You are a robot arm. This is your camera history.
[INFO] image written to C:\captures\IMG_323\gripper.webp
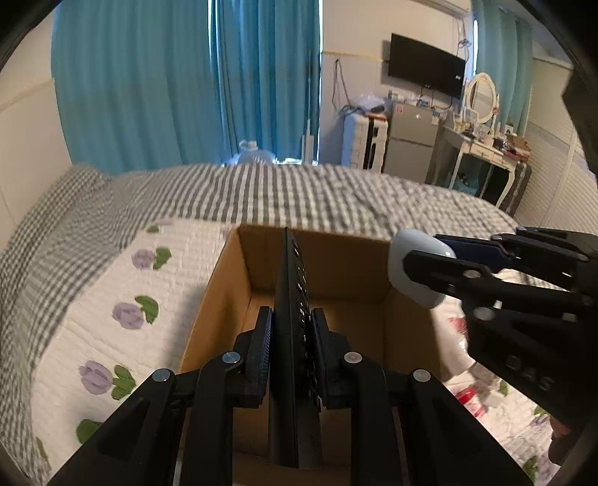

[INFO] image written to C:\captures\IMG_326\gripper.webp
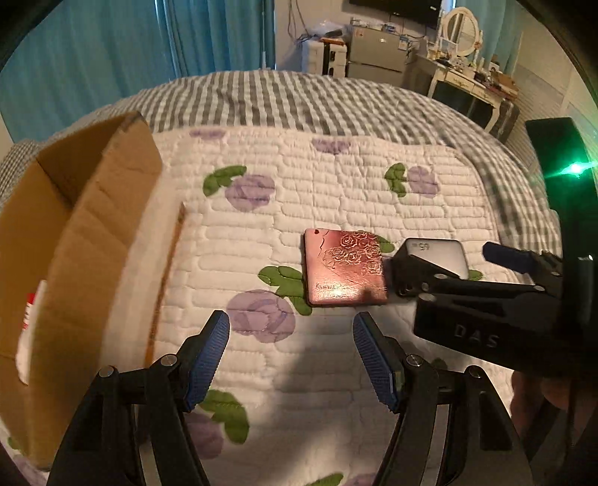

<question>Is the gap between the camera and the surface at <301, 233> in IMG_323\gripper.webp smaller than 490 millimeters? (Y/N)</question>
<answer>Y</answer>
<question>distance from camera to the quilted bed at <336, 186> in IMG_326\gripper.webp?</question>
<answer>~219 millimeters</answer>
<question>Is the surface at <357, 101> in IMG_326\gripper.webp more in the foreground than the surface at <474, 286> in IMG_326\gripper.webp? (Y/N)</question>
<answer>N</answer>
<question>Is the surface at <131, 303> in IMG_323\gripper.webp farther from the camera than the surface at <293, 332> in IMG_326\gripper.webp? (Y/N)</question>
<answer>Y</answer>
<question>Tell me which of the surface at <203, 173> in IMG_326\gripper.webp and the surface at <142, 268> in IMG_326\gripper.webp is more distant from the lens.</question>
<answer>the surface at <203, 173> in IMG_326\gripper.webp</answer>
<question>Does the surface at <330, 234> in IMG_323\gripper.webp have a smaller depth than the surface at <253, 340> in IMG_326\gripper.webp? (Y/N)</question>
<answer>N</answer>
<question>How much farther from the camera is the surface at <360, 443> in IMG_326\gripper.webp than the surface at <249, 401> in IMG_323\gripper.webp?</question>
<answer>55 millimeters</answer>
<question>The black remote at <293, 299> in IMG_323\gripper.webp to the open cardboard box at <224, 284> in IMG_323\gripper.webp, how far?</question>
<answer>~114 millimeters</answer>
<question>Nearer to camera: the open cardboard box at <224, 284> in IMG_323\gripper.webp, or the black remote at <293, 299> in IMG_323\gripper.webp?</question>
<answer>the black remote</answer>
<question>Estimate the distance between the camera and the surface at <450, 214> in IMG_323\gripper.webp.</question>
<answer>~421 millimeters</answer>
